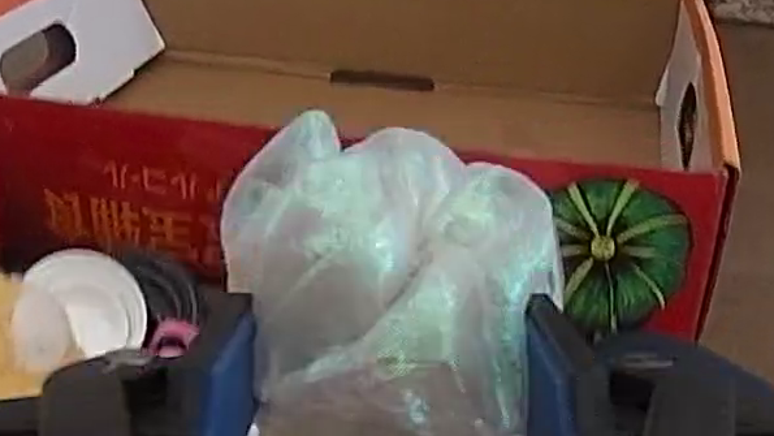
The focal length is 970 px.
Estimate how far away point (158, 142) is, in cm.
32.5
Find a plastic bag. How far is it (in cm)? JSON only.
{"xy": [389, 260], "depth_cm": 13.2}
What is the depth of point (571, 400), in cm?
10.2
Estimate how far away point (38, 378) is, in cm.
21.0
